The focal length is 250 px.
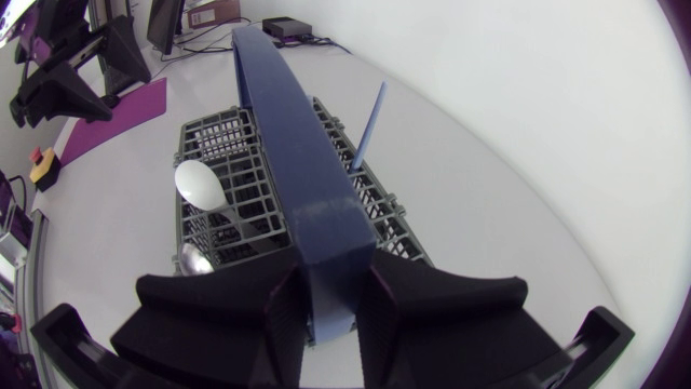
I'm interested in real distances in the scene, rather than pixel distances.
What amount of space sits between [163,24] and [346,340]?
0.948m

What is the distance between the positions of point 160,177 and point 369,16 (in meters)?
0.660

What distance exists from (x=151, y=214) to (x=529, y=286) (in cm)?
53.5

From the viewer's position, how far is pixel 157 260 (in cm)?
22.8

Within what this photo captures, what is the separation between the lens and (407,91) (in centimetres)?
56.4

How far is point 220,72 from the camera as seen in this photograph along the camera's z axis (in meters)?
0.567

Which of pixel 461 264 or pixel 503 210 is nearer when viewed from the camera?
pixel 461 264

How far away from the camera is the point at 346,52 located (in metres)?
0.721

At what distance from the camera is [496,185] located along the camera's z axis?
1.207 ft

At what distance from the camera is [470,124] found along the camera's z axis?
0.480m

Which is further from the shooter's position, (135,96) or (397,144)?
(135,96)

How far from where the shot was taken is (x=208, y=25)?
58.53 inches

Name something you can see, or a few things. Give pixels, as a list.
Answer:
- spoon (200, 180)

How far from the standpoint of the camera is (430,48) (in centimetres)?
48.3

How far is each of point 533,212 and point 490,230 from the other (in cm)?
13.3

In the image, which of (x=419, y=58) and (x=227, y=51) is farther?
(x=227, y=51)

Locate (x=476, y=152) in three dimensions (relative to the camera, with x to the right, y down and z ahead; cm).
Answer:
(27.6, -5.7, 42.3)

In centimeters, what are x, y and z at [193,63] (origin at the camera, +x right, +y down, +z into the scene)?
(-45.7, -38.3, 62.9)
